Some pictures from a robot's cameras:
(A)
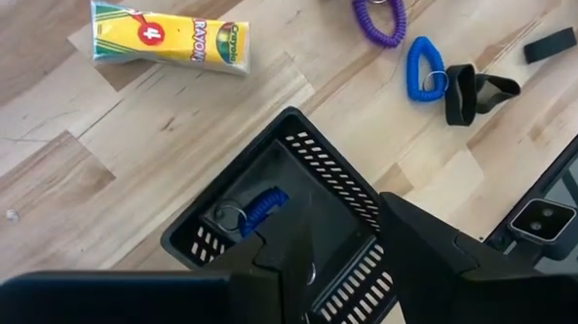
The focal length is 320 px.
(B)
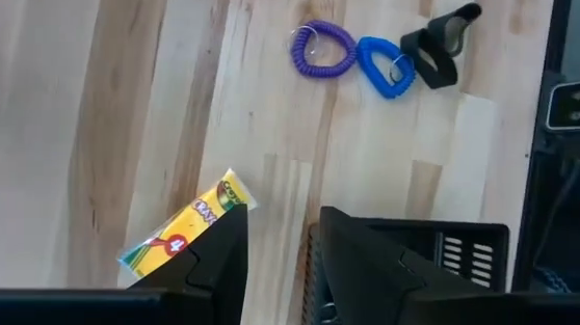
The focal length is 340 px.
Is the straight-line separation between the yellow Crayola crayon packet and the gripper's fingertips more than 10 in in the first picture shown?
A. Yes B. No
B
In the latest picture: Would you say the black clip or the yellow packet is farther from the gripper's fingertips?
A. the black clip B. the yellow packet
A
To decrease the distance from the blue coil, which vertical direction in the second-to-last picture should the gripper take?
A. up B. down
A
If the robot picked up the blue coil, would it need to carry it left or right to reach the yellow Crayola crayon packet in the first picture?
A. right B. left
B
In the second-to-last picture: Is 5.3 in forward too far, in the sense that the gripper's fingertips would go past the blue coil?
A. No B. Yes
A
